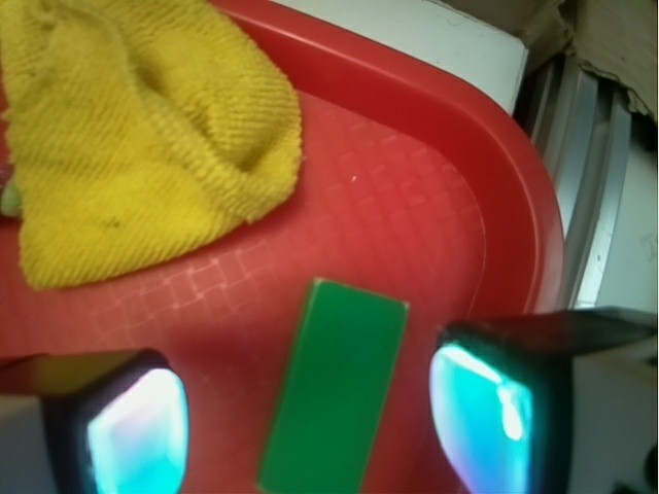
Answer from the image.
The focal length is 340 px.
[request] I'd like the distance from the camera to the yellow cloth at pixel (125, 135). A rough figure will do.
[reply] 3 inches
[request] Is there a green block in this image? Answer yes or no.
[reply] yes
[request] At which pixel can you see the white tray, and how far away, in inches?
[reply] I can't see the white tray here.
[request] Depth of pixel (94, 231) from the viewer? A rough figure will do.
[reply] 4 inches
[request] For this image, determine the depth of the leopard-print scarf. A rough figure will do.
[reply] This photo doesn't show any leopard-print scarf.
